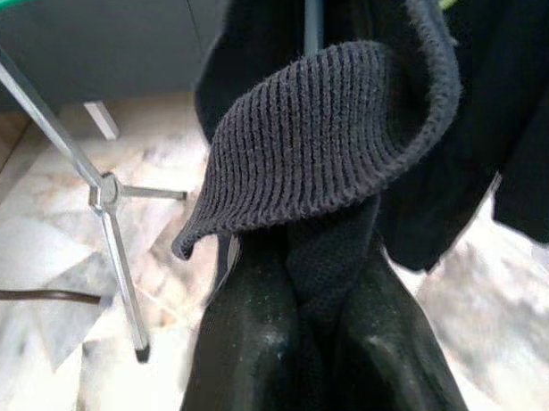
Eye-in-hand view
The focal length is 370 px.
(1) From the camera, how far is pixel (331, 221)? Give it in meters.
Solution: 0.061 meters
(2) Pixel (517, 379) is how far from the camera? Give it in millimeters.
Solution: 676 millimeters
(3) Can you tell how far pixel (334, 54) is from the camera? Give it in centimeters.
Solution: 6.0 centimeters
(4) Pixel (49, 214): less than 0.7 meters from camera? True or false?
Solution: False
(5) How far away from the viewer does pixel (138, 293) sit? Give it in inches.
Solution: 33.4 inches
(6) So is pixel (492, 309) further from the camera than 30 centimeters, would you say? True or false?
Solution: True
